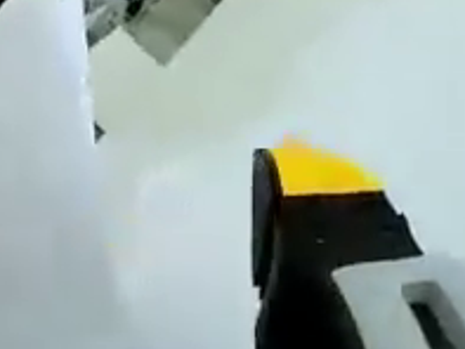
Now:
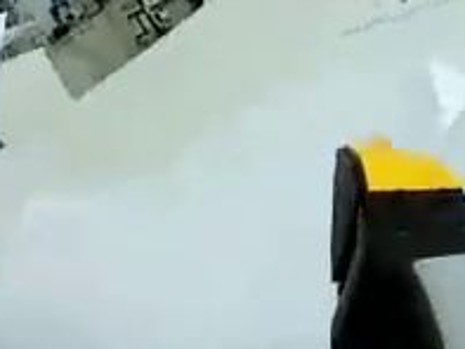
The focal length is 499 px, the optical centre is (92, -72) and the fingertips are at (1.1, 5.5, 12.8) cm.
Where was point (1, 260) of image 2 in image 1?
[132, 243]
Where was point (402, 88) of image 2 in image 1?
out of view
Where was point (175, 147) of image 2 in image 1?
[277, 86]
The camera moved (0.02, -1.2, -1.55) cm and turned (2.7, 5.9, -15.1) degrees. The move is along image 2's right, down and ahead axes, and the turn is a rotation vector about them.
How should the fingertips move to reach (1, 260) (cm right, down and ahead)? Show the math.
In image 1: (132, 243)
Lens distortion: too large to triangulate
Estimated depth ≈ 29.7 cm
Right of the camera ≈ -6.6 cm
Down from the camera ≈ 24.0 cm
From the fingertips = (right, down, depth) - fingertips = (-6.6, 24.0, 29.7) - (1.1, 5.5, 12.8) = (-7.7, 18.5, 16.9) cm
Is that point where the fingertips would close? no
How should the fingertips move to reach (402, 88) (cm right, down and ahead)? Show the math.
In image 1: out of view, so can't triangulate
Estimated depth ≈ 23.7 cm
Right of the camera ≈ 18.0 cm
Down from the camera ≈ 9.3 cm
From the fingertips = (right, down, depth) - fingertips = (18.0, 9.3, 23.7) - (1.1, 5.5, 12.8) = (16.9, 3.8, 10.9) cm
Is that point where the fingertips would close? no
